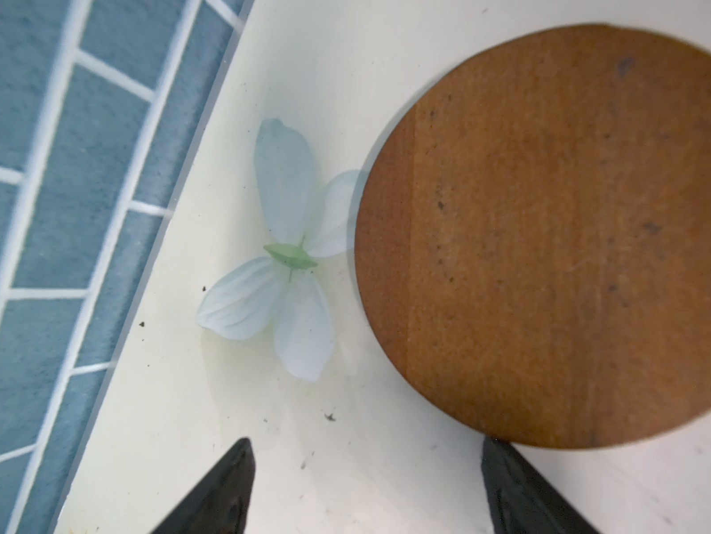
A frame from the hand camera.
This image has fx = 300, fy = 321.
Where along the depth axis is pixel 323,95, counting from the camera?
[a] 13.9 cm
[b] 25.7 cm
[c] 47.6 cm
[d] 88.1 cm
a
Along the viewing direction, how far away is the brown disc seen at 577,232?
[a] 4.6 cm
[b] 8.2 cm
b
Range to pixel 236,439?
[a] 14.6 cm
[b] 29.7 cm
a
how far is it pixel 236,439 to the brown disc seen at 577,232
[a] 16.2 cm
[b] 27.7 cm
a
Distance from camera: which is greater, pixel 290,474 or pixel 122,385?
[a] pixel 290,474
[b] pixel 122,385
b
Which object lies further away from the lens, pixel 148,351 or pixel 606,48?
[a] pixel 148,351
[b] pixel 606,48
a
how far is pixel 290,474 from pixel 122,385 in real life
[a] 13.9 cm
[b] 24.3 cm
a
